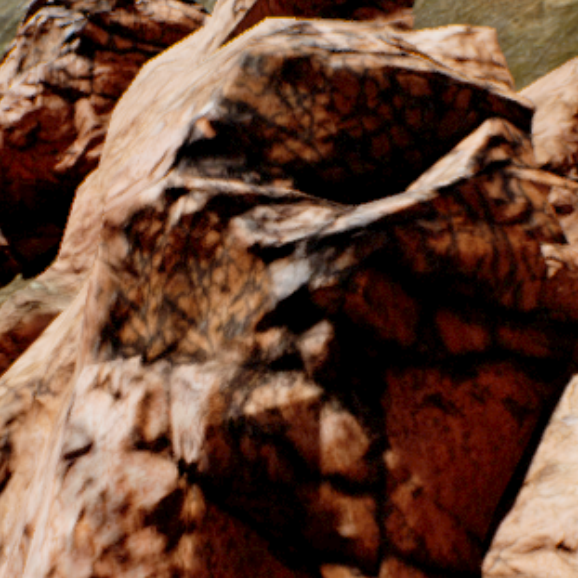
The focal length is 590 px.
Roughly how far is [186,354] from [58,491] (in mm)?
2870

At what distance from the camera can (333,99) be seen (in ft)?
37.7

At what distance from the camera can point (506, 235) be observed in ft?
32.1

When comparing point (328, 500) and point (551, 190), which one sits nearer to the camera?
point (328, 500)

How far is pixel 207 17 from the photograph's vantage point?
3193 centimetres

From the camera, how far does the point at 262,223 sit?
9.65m

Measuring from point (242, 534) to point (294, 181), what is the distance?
607cm

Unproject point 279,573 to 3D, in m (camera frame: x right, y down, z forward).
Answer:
(-0.14, 3.88, 7.72)

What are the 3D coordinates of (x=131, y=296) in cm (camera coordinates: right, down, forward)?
(-277, 16, 1010)

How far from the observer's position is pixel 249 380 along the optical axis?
8.51 m

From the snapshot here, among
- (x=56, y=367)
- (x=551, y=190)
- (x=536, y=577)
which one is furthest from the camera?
(x=56, y=367)

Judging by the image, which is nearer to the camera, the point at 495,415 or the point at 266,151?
the point at 495,415

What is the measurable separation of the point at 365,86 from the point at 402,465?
7.03 m

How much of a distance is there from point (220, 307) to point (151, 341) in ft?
4.60

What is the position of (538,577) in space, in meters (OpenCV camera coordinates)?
(2.94, 3.47, 7.13)

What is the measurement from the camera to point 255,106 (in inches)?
442

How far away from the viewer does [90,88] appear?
27.6m

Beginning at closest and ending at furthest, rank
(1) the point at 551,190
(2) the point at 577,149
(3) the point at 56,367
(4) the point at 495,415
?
(4) the point at 495,415
(1) the point at 551,190
(2) the point at 577,149
(3) the point at 56,367

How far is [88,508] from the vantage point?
7749mm

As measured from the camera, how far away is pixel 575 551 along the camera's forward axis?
6848 mm

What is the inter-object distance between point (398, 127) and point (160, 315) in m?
5.53

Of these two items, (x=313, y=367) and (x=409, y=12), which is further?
(x=409, y=12)

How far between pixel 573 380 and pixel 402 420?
9.05 feet
